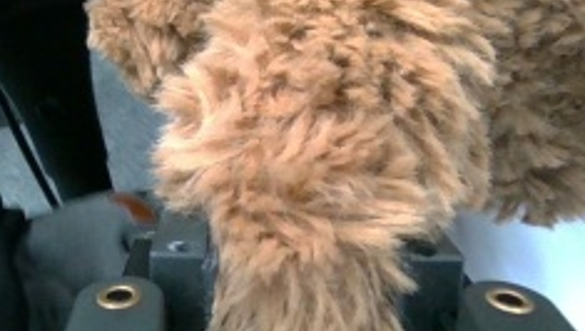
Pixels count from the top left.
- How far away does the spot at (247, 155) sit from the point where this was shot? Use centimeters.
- 7.5 cm
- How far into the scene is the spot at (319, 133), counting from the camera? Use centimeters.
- 7.6 cm
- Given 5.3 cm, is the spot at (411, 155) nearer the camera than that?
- nope
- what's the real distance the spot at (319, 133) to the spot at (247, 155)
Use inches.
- 0.4 in
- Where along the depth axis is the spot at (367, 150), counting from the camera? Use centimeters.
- 7.5 cm
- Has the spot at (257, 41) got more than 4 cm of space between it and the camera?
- yep
